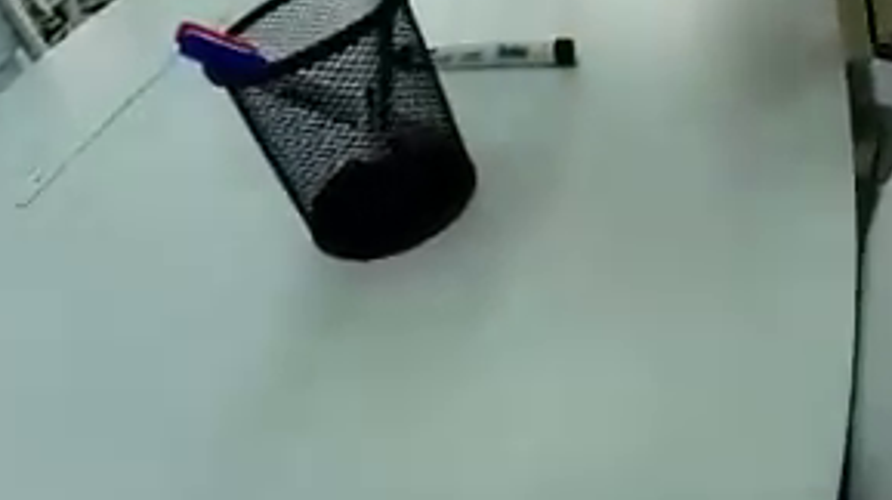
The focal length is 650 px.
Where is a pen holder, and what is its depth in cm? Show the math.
Position in the image: (344, 109)
Opposite edges: (263, 147), (439, 87)
Apparent size = √((439 - 263)² + (147 - 87)²) = 186 px
Actual size ≈ 7.2 cm
Distance from the camera = focal length × actual size / apparent size = 650 × 7.2 / 186 = 25.2 cm
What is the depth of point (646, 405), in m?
0.186
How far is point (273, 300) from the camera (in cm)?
27.9
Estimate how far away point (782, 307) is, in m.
0.192
